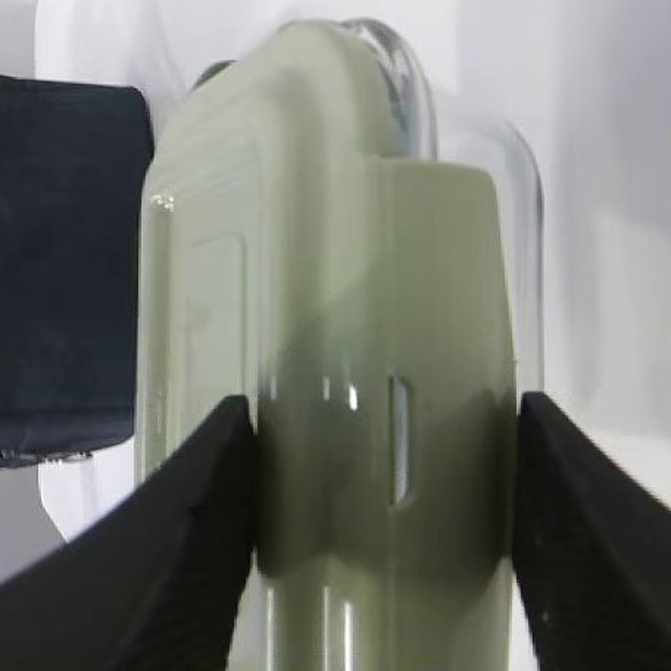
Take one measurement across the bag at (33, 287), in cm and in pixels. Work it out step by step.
Actual span: about 24.6 cm
Endpoints: (33, 80), (33, 465)
Span in pixels = 465 - 80 = 385 px
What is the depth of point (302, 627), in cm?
10.6
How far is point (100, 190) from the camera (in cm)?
44.2
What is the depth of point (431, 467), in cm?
10.2
